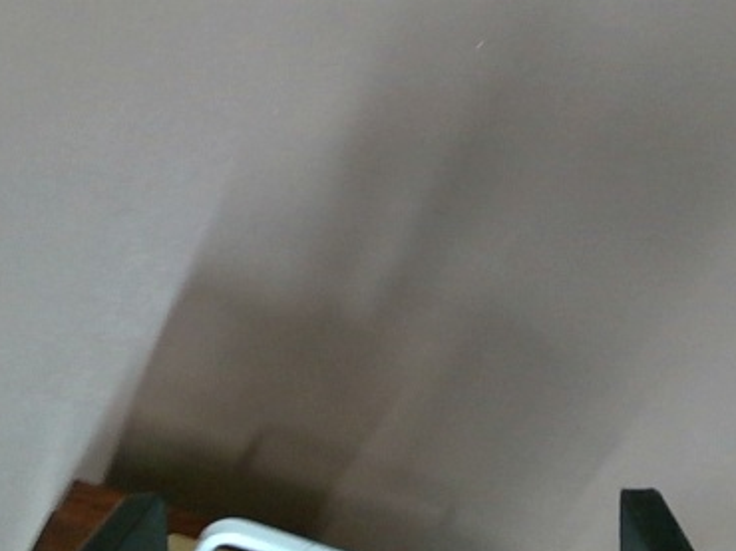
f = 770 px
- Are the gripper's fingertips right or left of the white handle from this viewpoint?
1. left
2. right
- 2.
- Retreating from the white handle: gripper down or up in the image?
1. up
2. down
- 1.
